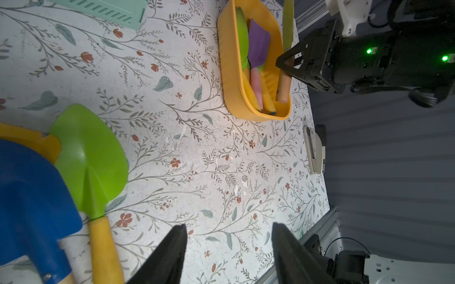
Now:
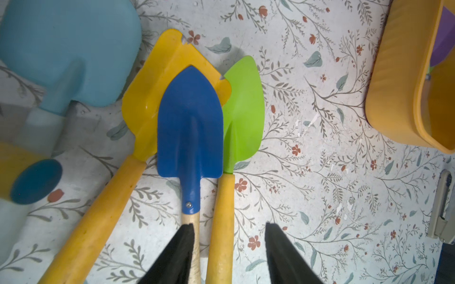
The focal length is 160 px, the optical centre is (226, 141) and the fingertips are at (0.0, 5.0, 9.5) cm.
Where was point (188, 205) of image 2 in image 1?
[46, 278]
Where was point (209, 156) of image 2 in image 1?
[57, 215]
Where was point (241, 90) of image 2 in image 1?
[74, 138]
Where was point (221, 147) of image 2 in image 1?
[72, 200]
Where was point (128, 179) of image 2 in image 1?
out of view
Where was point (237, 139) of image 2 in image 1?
[101, 181]
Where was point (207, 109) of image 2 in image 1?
[32, 173]
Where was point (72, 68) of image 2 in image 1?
out of view
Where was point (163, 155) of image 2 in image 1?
out of view
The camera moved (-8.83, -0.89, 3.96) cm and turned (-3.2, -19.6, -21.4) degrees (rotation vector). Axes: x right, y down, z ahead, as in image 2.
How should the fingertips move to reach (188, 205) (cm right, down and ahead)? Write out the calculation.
In image 1: (46, 278)
Lens distortion: small
Corrected for the turn = (46, 278) rotated by (3.2, 19.6, 21.4) degrees = (118, 186)
Parallax in x = 118 − 188 = -70 px
Pixels from centre = 118 − 226 = -108 px
Depth = (focal length × move right − pixels from centre × move ahead) / parallax = (160 × (-8.83) − (-108) × 3.96) / (-70) = (-1412.8 − (-427.68)) / (-70) = -985.12 / (-70) = 14.1 cm
Right of the camera ≈ -3.4 cm
Down from the camera ≈ 5.3 cm
Offset = (right, down, depth) − fingertips = (-3.4, 5.3, 14.1) − (0.0, 5.0, 9.5) = (-3.4, 0.3, 4.6) cm
Between the fingers? no
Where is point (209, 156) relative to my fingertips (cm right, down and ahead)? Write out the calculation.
In image 1: (57, 215)
Lens distortion: small
Corrected for the turn = (57, 215) rotated by (3.2, 19.6, 21.4) degrees = (136, 147)
Parallax in x = 136 − 209 = -73 px
Pixels from centre = 136 − 226 = -90 px
Depth = (focal length × move right − pixels from centre × move ahead) / parallax = (160 × (-8.83) − (-90) × 3.96) / (-73) = (-1412.8 − (-356.4)) / (-73) = -1056.4 / (-73) = 14.5 cm
Right of the camera ≈ -1.5 cm
Down from the camera ≈ 1.2 cm
Offset = (right, down, depth) − fingertips = (-1.5, 1.2, 14.5) − (0.0, 5.0, 9.5) = (-1.5, -3.8, 5.0) cm
Between the fingers? no
